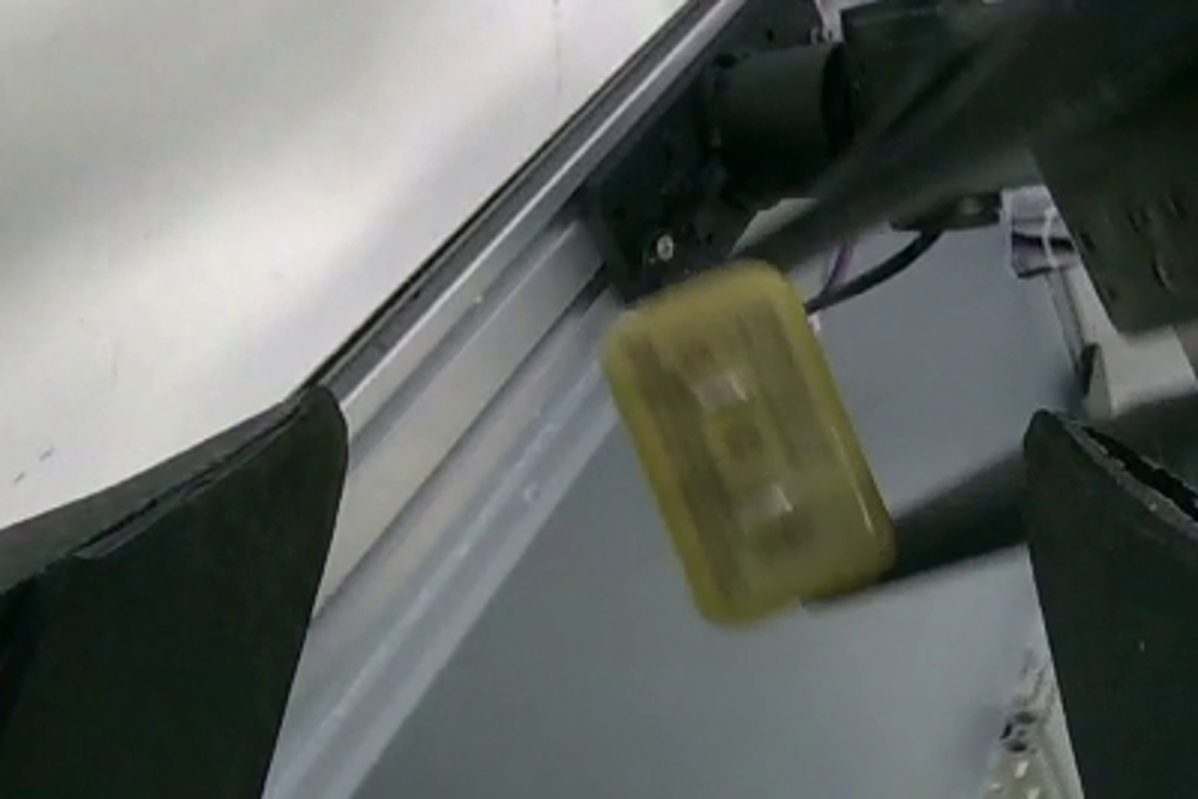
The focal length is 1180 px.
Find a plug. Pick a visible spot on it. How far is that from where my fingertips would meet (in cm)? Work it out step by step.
Where the fingertips would meet: at (681, 430), depth ≈ 14.9 cm
Plug: at (746, 440), depth ≈ 14.3 cm
Forward = object depth − fingertip depth = 14.3 − 14.9 = -0.6 cm
Right of the fingertips ≈ 0.8 cm
Down from the fingertips ≈ 0.1 cm
Straight-line distance = √(forward² + right² + down²) = √((-0.6)² + 0.8² + 0.1²) = 1.0 cm
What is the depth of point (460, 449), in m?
0.383
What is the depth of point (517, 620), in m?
0.400
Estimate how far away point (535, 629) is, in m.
0.407
